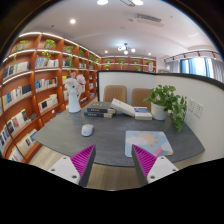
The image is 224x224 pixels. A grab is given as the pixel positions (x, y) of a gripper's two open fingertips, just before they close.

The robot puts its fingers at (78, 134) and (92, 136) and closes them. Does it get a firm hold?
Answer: No

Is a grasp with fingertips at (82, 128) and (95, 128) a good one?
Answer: Yes

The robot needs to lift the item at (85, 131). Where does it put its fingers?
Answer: [[80, 132], [94, 130]]

